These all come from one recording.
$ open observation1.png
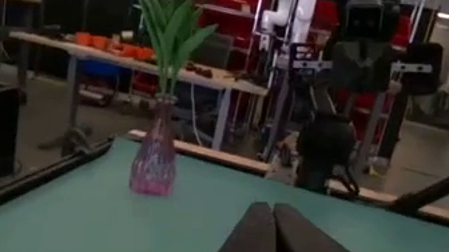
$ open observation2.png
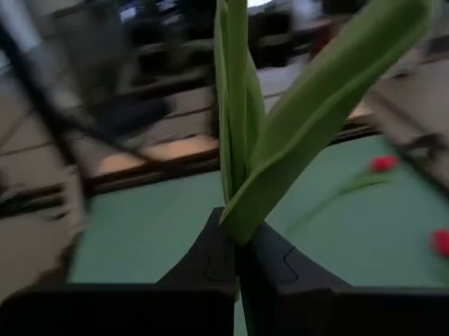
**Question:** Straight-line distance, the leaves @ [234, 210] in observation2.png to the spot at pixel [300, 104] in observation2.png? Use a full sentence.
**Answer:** As the crow flies, the leaves @ [234, 210] in observation2.png to the spot at pixel [300, 104] in observation2.png is 0.1 feet.

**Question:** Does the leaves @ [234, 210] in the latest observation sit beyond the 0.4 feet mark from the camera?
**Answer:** no

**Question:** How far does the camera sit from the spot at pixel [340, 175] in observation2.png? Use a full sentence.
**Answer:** The estimated depth of the spot at pixel [340, 175] in observation2.png from the camera is 2.2 feet.

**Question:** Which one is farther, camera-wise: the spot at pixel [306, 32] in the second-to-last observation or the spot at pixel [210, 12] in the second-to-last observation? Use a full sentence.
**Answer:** Of the spot at pixel [306, 32] in the second-to-last observation and the spot at pixel [210, 12] in the second-to-last observation, the camera is farther from the spot at pixel [210, 12] in the second-to-last observation.

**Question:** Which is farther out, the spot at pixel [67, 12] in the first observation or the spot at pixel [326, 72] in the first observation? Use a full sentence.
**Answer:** Comparing the spot at pixel [326, 72] in the first observation and the spot at pixel [67, 12] in the first observation, the more distant object is the spot at pixel [67, 12] in the first observation.

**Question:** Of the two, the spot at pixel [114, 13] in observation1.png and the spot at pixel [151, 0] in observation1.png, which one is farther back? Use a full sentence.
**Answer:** Of the spot at pixel [114, 13] in observation1.png and the spot at pixel [151, 0] in observation1.png, the one sitting further away is the spot at pixel [114, 13] in observation1.png.

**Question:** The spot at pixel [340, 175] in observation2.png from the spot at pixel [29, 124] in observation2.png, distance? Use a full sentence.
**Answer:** distance from the spot at pixel [340, 175] in observation2.png to the spot at pixel [29, 124] in observation2.png is roughly 11.8 feet

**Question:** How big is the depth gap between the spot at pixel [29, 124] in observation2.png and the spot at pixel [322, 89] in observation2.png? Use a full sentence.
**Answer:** Along the viewing axis, the spot at pixel [29, 124] in observation2.png lies beyond the spot at pixel [322, 89] in observation2.png by 10.5 feet.

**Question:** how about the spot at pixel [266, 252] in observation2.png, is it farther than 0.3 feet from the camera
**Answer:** no

